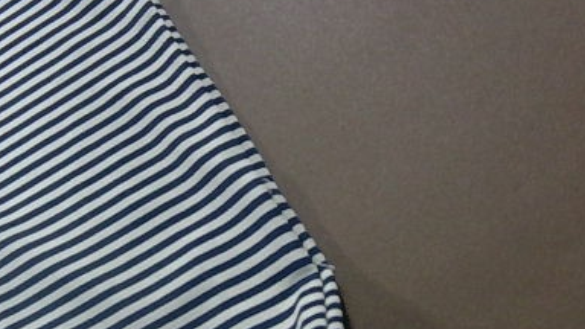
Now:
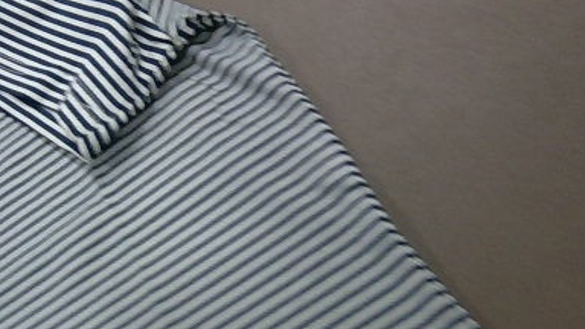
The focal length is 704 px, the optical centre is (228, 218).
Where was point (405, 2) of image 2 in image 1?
out of view
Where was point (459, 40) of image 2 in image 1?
out of view
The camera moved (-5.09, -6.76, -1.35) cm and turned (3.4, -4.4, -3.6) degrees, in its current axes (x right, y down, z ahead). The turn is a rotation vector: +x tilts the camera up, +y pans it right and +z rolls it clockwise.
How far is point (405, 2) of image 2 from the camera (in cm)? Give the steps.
Same point in image 1: out of view, so can't triangulate
Depth by eye ≈ 32.5 cm
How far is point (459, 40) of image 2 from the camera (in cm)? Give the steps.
Same point in image 1: out of view, so can't triangulate
Depth by eye ≈ 31.0 cm
